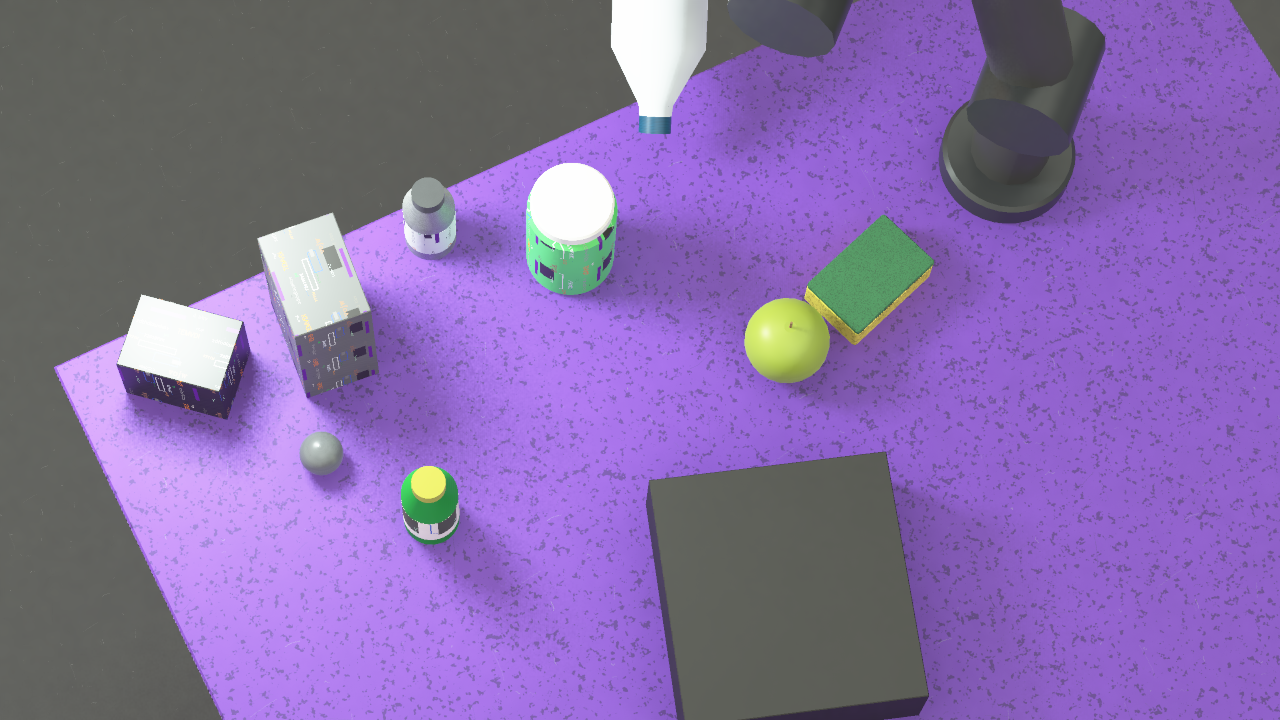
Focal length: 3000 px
Q: Is the breadth of the box at (319, 304) smaller than 0.14 meters?
A: yes
Q: Before the grasp: does the jar fit within a 0.06 meters grip aperture?
A: no
Q: From this vantage point, how far off is the box at (319, 304)?
A: 2.6 meters
Q: How far away from the viewer does the jar sit?
A: 2.7 meters
